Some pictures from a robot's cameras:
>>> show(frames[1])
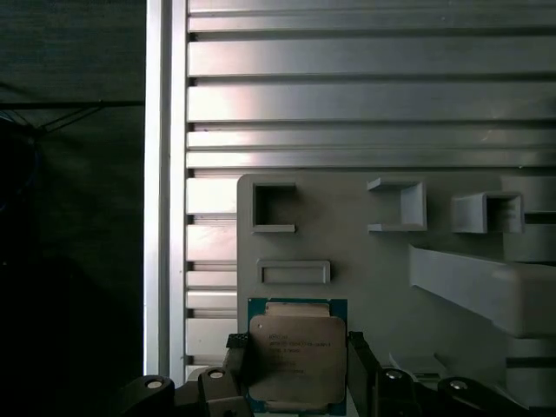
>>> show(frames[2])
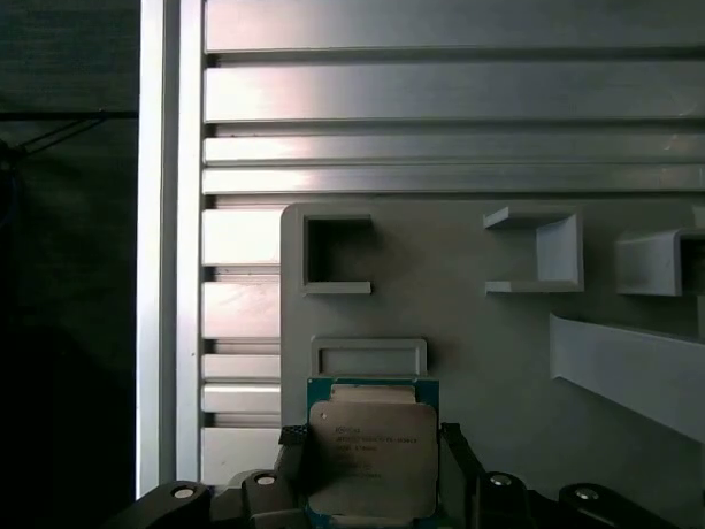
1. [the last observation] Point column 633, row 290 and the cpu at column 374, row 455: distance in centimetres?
About 16.2 cm, straight-line.
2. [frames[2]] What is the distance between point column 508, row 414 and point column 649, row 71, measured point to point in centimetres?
Roughly 20.0 cm.
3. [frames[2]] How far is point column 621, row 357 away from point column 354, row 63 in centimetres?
Approximately 19.8 cm.
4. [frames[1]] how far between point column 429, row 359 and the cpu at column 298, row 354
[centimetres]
Somewhere around 17.4 cm.
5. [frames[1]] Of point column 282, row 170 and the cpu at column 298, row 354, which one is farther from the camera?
Farther: point column 282, row 170
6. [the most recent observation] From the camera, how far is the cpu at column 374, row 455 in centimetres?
15.0 cm or so.
